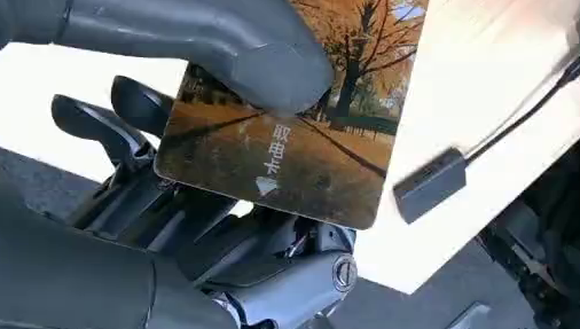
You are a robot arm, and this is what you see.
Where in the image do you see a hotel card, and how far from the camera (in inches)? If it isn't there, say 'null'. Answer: [357, 45], 4.9 in
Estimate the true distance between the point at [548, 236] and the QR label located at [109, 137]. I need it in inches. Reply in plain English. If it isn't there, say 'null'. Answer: null
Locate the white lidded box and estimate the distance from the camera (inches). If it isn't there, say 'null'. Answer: null
